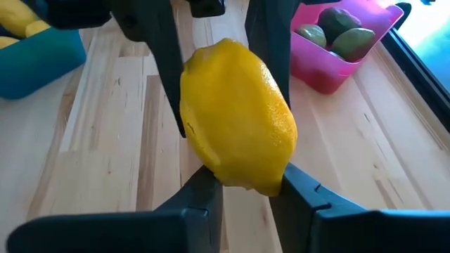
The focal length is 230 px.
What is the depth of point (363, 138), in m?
0.29
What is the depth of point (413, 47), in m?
0.38
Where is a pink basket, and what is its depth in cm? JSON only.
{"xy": [318, 67], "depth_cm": 30.5}
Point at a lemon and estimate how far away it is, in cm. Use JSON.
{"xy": [238, 118], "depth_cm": 7.8}
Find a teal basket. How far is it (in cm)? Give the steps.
Pixel: (46, 55)
Edge pixels: (27, 38), (47, 83)
Span in the image = √((47 − 27)² + (83 − 38)²) = 49 px
True span ≈ 6.1 cm
Distance from the camera = focal length × true span / span in the image = 230 × 6.1 / 49 = 28.6 cm
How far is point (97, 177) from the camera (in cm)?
23.8
